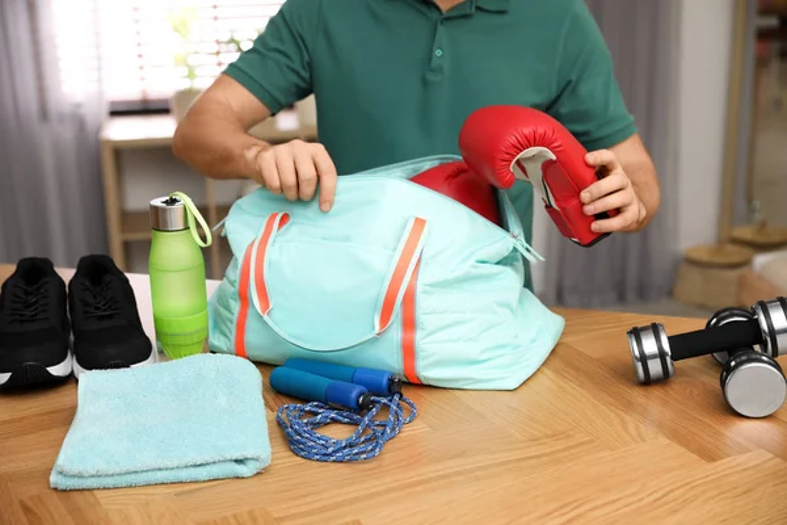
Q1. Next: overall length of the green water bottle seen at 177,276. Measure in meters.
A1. Approx. 0.24 m.

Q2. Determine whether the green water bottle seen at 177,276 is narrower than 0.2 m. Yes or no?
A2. Yes.

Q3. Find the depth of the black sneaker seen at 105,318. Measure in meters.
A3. Approx. 2.00 m.

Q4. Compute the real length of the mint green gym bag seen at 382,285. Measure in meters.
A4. Approx. 0.47 m.

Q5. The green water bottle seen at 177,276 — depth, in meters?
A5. Approx. 1.98 m.

